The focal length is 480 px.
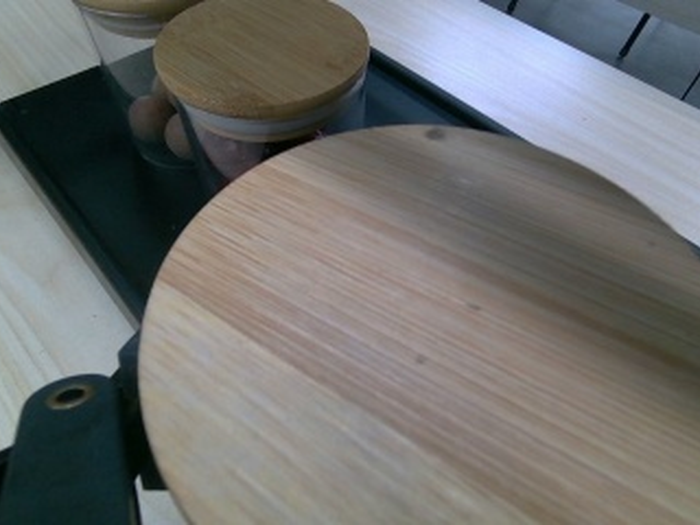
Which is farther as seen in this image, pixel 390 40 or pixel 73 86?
pixel 390 40

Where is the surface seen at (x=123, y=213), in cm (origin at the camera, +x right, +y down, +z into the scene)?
(-10.6, -2.3, 22.3)

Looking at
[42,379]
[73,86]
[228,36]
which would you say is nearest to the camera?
[228,36]

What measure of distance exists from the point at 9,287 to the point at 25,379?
4.8 centimetres

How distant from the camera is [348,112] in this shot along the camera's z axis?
0.505 ft

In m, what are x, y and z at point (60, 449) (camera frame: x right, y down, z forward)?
(-0.037, 0.024, 0.061)

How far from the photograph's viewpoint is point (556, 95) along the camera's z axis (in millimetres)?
307

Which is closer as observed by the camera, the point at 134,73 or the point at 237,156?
the point at 237,156

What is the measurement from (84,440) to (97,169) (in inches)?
8.31

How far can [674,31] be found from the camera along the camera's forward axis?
1503mm

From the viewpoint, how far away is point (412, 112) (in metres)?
0.272

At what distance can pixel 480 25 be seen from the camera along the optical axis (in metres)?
0.356

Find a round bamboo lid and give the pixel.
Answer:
(453,337)

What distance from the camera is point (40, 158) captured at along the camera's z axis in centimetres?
24.0

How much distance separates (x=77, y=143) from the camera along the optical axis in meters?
0.250

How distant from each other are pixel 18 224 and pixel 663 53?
1.755 metres

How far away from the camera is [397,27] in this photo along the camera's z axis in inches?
13.69

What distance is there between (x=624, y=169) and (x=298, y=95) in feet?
0.708
